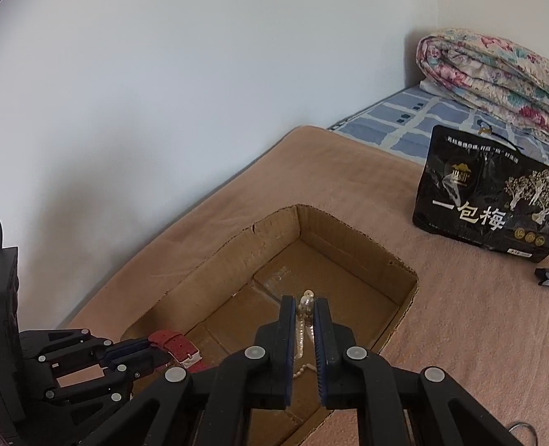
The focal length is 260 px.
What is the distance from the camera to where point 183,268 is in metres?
0.327

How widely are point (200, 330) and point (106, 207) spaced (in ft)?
0.732

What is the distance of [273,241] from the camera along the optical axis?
301 millimetres

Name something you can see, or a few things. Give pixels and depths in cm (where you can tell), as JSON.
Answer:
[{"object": "black bag", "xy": [492, 199], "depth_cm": 23.1}, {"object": "pearl necklace", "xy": [304, 323]}, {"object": "folded flowered quilt", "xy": [505, 79]}]

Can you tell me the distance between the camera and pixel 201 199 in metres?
0.441

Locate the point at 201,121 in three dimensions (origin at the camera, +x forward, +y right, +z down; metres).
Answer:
(0.372, -0.117, -0.161)

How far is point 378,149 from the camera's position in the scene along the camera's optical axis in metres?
0.452

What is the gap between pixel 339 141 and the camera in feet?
1.583

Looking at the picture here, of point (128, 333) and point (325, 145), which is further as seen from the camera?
point (325, 145)

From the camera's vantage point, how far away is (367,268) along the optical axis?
25.6 cm

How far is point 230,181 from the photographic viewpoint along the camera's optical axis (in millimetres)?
469

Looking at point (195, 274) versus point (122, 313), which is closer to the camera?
point (195, 274)

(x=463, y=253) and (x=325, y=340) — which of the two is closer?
(x=325, y=340)

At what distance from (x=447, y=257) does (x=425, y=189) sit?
0.095 metres

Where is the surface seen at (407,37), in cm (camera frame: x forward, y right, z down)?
(68.1, 47.6, -71.4)

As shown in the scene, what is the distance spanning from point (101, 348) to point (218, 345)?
12.7 cm

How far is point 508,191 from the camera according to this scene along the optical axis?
21.2 centimetres

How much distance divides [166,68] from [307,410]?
1.430ft
